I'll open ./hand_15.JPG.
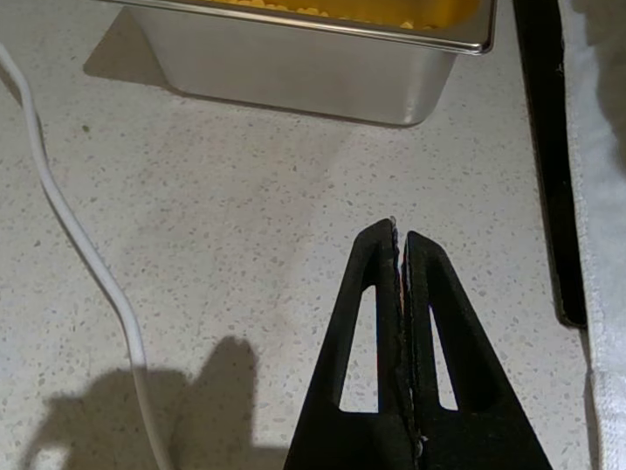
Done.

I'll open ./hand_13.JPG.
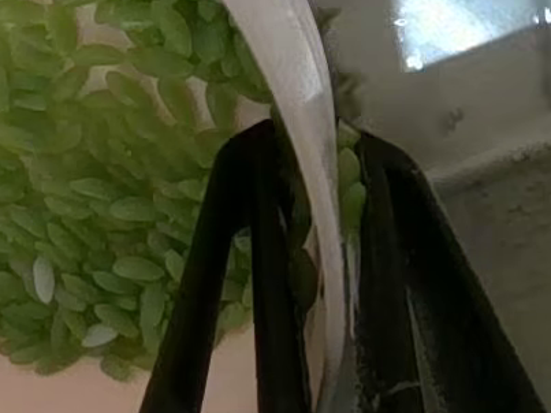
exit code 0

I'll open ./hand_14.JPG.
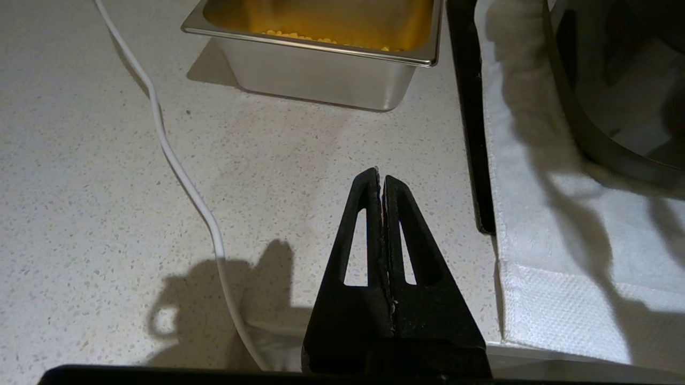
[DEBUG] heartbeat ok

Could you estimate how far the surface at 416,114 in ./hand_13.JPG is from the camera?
36.0 cm
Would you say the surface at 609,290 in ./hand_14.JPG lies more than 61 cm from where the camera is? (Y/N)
N
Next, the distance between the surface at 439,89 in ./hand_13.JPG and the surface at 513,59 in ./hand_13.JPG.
3.0 cm
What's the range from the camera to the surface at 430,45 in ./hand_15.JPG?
32.7 cm
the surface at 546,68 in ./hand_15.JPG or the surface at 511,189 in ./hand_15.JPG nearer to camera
The surface at 511,189 in ./hand_15.JPG
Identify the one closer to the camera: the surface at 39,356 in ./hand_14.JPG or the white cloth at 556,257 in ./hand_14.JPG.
The surface at 39,356 in ./hand_14.JPG
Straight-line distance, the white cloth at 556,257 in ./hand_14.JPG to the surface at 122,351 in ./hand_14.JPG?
37.1 cm
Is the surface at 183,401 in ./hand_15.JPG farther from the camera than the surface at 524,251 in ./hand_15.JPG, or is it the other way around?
The surface at 524,251 in ./hand_15.JPG
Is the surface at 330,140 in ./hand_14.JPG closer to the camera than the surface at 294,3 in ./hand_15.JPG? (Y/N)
Y
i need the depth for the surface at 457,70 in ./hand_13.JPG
35.5 cm
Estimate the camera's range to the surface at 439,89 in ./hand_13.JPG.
35.8 cm
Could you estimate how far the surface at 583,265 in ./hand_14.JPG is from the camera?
31.1 cm
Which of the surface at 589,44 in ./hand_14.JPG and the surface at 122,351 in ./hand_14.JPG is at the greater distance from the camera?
The surface at 589,44 in ./hand_14.JPG
